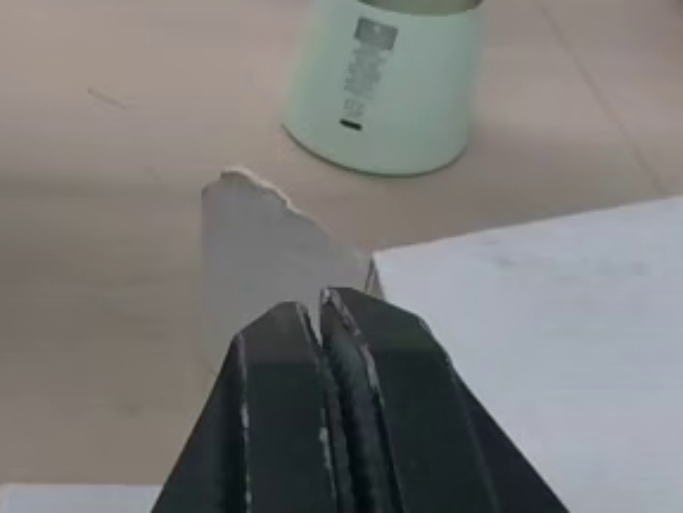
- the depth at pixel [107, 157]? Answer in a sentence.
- I'd say 36.9 centimeters.
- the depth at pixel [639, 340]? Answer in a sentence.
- I'd say 18.2 centimeters.
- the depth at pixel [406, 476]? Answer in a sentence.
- I'd say 6.7 centimeters.
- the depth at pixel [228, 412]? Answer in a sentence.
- I'd say 7.5 centimeters.
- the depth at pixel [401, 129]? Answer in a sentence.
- I'd say 37.3 centimeters.
